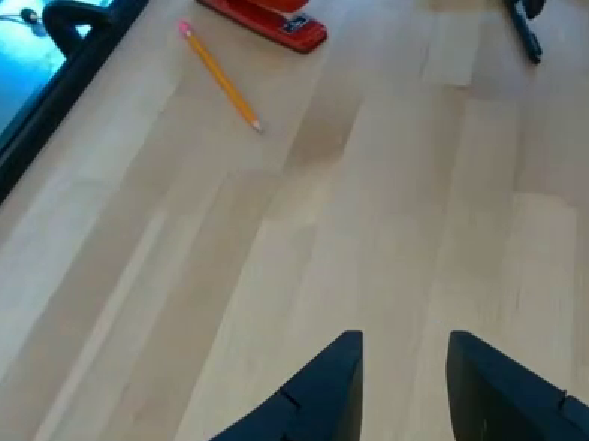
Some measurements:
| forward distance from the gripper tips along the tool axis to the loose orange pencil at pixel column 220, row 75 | 0.414 m |
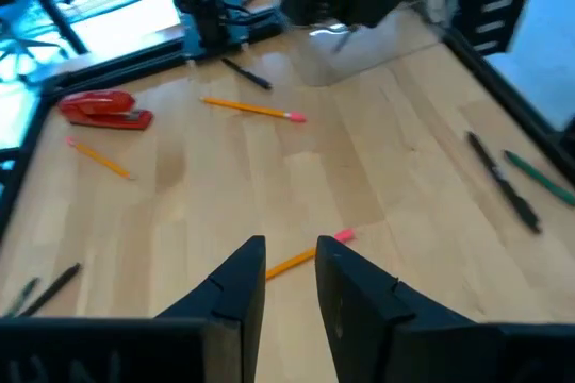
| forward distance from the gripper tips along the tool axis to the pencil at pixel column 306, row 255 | 0.235 m |
